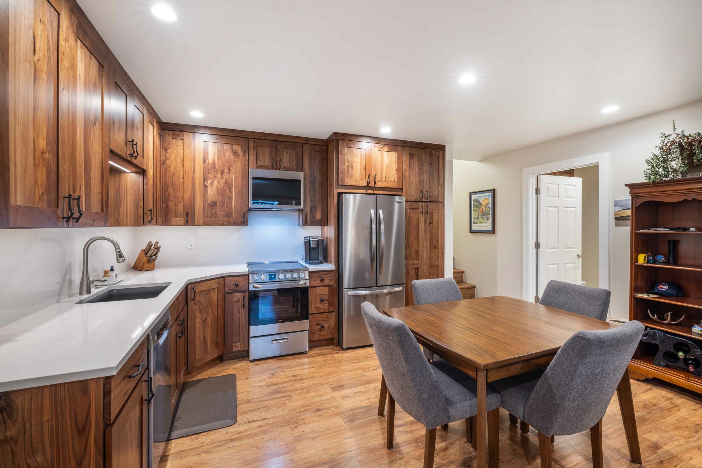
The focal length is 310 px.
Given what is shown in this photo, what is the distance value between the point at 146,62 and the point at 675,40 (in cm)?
318

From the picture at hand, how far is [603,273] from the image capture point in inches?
125

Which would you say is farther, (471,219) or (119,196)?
(471,219)

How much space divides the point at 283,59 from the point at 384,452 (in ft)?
8.19

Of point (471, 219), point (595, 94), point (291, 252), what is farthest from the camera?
point (471, 219)

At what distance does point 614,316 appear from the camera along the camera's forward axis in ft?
10.3

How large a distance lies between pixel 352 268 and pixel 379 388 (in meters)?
1.24

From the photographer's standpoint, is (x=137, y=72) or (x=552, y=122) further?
(x=552, y=122)

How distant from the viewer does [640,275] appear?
9.15 feet

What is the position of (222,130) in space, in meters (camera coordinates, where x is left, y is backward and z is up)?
(1.37, -3.29, 1.11)

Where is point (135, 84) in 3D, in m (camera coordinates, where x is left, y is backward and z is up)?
(1.58, -2.25, 1.10)

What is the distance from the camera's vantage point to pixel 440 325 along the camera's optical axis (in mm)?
1827

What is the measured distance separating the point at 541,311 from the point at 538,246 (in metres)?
2.25

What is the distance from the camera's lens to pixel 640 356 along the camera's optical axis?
2.78m

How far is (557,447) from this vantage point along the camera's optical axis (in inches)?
74.5

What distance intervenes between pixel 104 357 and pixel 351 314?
8.37 ft

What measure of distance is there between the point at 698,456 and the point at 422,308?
174cm

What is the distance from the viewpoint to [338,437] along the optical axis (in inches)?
78.2

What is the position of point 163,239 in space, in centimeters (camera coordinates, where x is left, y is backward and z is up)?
(204, -335, -6)

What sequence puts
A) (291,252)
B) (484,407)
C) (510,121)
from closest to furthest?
1. (484,407)
2. (510,121)
3. (291,252)

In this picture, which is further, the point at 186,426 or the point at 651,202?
the point at 651,202

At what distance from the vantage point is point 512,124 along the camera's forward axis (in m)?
3.18

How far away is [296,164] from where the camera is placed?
3.58 meters
